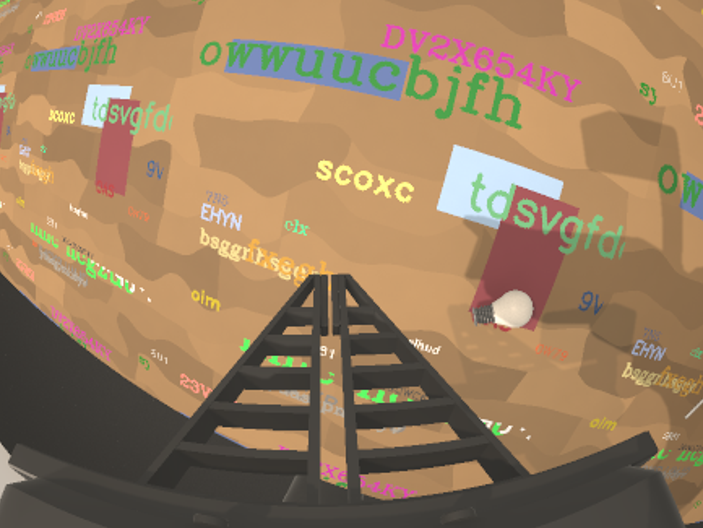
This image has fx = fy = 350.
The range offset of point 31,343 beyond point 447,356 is 1230 millimetres.
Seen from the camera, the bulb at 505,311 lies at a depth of 186 millimetres.
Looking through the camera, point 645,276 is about 177 millimetres away.
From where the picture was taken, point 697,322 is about 171 millimetres away.
